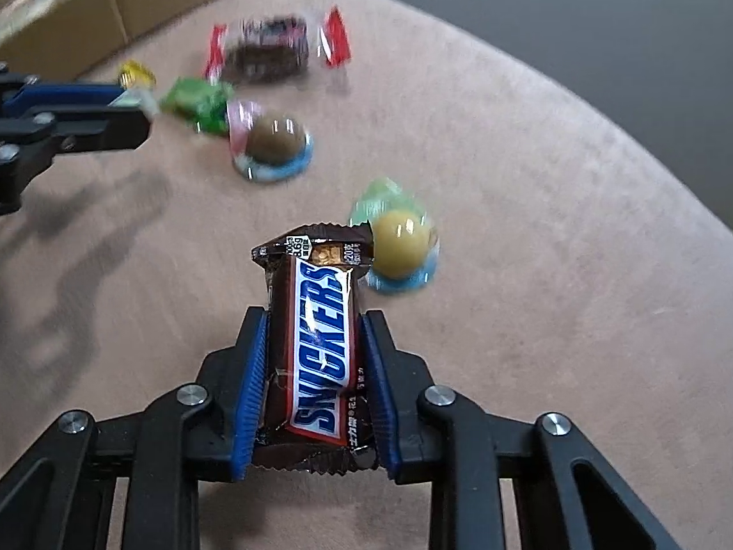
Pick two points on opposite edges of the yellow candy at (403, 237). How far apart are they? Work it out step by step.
True size ≈ 2.9 cm
Edges: (402, 210), (406, 277)
Size in pixels = √((406 - 402)² + (277 - 210)²) = 67 px
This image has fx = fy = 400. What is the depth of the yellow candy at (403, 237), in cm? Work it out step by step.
Distance = focal length · true size / size in pixels = 400 · 2.9 / 67 = 17.3 cm
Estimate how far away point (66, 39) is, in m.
0.202
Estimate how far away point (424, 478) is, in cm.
6.6
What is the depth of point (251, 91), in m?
0.222
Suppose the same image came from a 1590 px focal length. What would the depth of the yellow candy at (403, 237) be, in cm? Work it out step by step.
Distance = focal length · true size / size in pixels = 1590 · 2.9 / 67 = 68.8 cm
